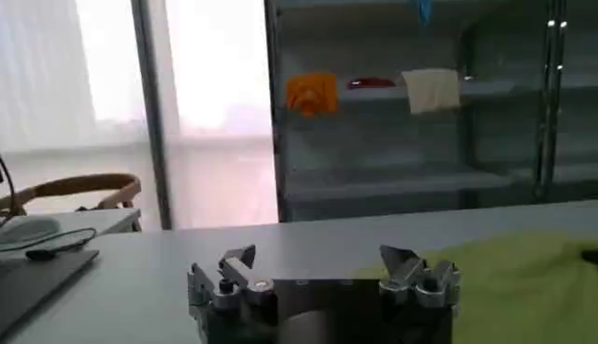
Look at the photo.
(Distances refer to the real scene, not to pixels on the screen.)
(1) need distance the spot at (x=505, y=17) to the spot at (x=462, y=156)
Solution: 0.63 m
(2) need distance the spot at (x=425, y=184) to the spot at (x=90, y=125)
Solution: 1.78 m
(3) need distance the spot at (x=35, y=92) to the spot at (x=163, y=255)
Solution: 1.81 m
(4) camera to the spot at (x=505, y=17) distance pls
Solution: 1.28 m
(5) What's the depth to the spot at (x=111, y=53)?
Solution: 1.66 m
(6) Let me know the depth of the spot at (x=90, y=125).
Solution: 1.72 m
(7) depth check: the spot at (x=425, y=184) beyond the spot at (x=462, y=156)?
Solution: nope
